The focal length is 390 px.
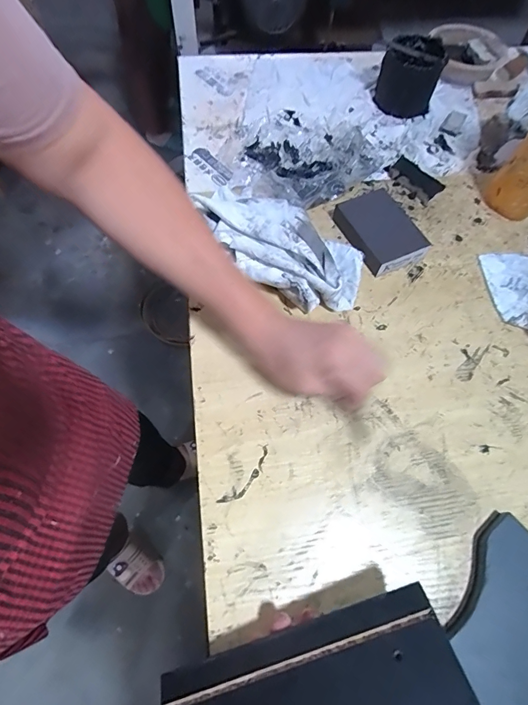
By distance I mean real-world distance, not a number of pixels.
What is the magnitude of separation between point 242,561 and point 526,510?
25.4cm

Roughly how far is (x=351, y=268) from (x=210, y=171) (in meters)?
0.25

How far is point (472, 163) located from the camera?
1.801 feet

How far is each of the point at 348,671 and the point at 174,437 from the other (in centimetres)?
99.5

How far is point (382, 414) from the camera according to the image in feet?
1.24

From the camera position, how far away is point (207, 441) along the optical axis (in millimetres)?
360

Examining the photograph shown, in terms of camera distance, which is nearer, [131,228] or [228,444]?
[131,228]

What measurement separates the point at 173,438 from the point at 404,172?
95.5 centimetres

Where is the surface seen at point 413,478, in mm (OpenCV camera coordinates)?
(136, 114, 354)

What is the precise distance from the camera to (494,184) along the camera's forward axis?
0.49m

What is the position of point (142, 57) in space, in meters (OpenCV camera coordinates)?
(-0.444, -1.079, 1.421)

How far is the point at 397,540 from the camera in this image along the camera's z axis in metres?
0.33

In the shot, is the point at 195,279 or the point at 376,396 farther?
the point at 376,396

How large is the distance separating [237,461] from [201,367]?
98 millimetres

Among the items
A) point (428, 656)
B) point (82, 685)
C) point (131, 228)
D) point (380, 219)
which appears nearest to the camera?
point (428, 656)

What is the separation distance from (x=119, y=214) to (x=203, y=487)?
0.784 feet

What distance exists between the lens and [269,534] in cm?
32.8

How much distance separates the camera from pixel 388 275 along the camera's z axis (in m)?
0.45

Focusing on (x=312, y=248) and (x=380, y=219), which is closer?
(x=312, y=248)

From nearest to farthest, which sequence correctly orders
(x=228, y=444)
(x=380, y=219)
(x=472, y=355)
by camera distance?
(x=228, y=444)
(x=472, y=355)
(x=380, y=219)

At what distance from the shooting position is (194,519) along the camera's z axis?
1.15 m

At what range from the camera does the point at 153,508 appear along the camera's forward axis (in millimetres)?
1113

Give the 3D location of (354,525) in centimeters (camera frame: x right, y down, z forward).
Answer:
(7.8, 14.9, 33.5)
